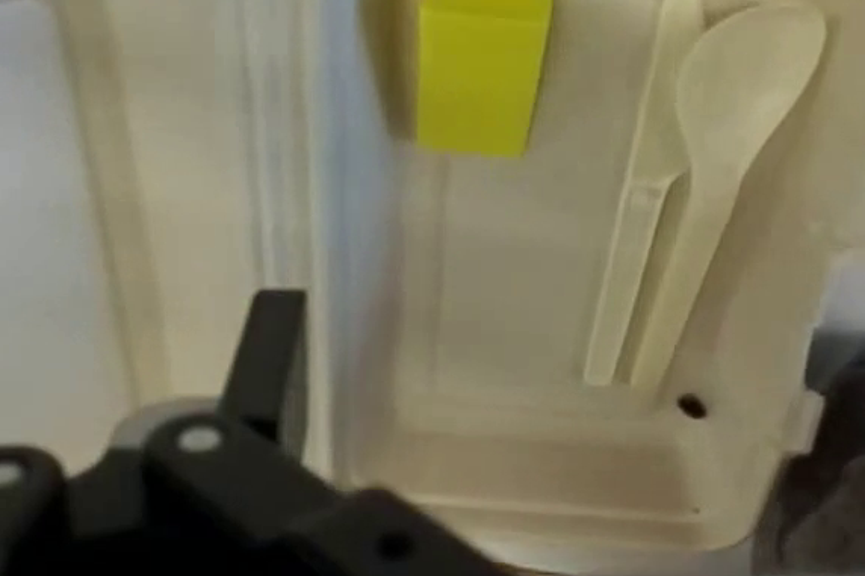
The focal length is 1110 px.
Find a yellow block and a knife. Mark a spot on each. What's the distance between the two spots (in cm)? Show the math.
Yellow block: at (483, 61), depth ≈ 27.1 cm
Knife: at (655, 159), depth ≈ 29.6 cm
Gap across the image ≈ 5.3 cm
Depth gap = 29.6 - 27.1 = 2.5 cm
Straight-line distance = √(gap across the image² + depth gap²) = √(5.3² + 2.5²) = 5.9 cm
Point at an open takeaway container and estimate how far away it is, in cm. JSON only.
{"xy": [489, 303], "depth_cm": 34.8}
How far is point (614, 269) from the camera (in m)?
0.325
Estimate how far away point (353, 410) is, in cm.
36.1
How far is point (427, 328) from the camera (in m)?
0.359
